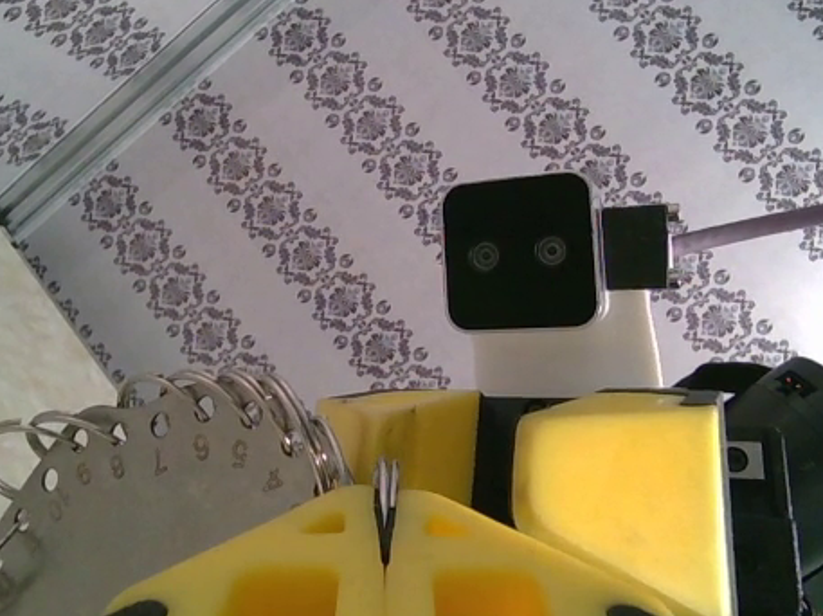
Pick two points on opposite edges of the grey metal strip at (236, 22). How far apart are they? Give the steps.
True size ≈ 4.5 cm
Opposite edges: (218, 1), (249, 36)
Size in the image = sqrt((249 - 218)^2 + (36 - 1)^2) = 47 px
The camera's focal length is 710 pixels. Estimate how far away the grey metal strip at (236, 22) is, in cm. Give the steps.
Distance = focal length * true size / size in the image = 710 * 4.5 / 47 = 68.0 cm
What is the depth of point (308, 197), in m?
0.72
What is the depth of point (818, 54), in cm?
65.1
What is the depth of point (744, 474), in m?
0.17
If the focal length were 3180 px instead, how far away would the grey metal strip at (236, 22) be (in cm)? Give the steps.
Distance = focal length * true size / size in the image = 3180 * 4.5 / 47 = 304.5 cm
